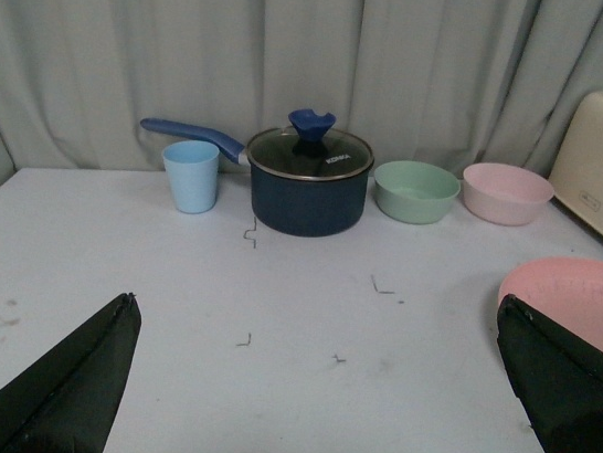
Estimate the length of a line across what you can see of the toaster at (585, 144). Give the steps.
Real size ≈ 17.5 cm
Edges: (585, 96), (585, 222)
Size in the image = 222 − 96 = 126 px
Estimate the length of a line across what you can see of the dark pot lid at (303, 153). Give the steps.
Real size ≈ 16.3 cm
Edges: (247, 151), (372, 157)
Size in the image = √((372 − 247)² + (157 − 151)²) = 125 px
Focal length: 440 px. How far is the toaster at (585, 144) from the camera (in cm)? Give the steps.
Depth = focal length × real size ÷ size in the image = 440 × 17.5 ÷ 126 = 61.1 cm
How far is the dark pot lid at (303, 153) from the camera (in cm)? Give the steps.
Depth = focal length × real size ÷ size in the image = 440 × 16.3 ÷ 125 = 57.4 cm
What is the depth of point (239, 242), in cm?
57.1
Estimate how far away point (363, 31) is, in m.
0.57
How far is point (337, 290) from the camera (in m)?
0.50
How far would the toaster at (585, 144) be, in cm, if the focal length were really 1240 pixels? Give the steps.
Depth = focal length × real size ÷ size in the image = 1240 × 17.5 ÷ 126 = 172.2 cm
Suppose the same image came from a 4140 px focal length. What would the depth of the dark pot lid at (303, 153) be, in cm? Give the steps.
Depth = focal length × real size ÷ size in the image = 4140 × 16.3 ÷ 125 = 539.9 cm
